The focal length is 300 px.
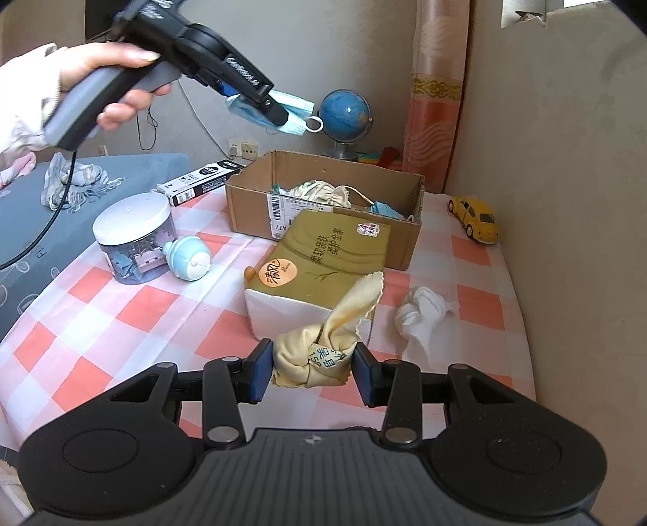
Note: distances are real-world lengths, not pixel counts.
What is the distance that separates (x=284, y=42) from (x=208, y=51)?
3.970ft

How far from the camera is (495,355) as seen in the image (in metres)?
0.240

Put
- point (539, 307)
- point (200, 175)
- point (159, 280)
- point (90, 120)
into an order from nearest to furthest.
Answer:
1. point (90, 120)
2. point (539, 307)
3. point (159, 280)
4. point (200, 175)

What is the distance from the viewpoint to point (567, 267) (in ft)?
0.690

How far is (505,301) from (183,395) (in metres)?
0.335

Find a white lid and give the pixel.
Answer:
[136, 235]

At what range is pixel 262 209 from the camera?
1.104 ft

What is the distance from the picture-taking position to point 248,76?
18.6 cm

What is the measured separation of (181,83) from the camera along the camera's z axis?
1202mm

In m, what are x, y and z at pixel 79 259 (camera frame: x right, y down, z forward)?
(-0.339, -0.026, 0.339)

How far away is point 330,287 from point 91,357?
0.235m

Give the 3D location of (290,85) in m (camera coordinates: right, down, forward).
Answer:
(-0.104, -0.849, 1.137)

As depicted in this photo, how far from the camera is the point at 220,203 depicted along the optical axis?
44.9 cm

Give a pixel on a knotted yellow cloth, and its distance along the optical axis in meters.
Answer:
[324, 348], 0.129 meters

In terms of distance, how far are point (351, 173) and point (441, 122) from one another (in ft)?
1.798

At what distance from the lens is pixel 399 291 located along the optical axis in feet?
1.005

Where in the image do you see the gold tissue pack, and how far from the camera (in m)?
(320, 259), 0.242 m

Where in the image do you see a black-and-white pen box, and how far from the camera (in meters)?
(202, 182), 0.467 meters

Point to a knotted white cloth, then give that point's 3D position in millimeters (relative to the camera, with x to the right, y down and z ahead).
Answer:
[423,316], at (91, 32, 237)

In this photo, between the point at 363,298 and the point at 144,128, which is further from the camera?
the point at 144,128

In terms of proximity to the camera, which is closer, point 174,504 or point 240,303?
point 174,504

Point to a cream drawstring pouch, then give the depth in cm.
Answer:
[320,190], 39.7 cm

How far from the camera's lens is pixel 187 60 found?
17.3cm
